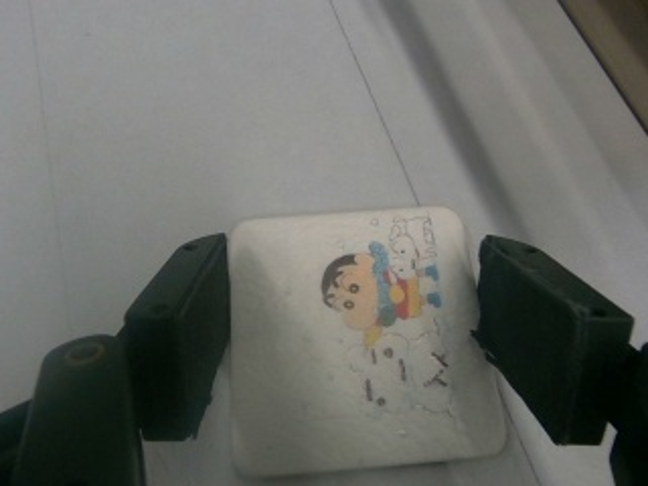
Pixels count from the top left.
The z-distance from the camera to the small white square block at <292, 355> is eighty-two millimetres.
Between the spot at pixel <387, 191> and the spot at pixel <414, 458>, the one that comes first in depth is the spot at pixel <414, 458>.
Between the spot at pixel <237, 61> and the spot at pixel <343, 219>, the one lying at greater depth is the spot at pixel <237, 61>.
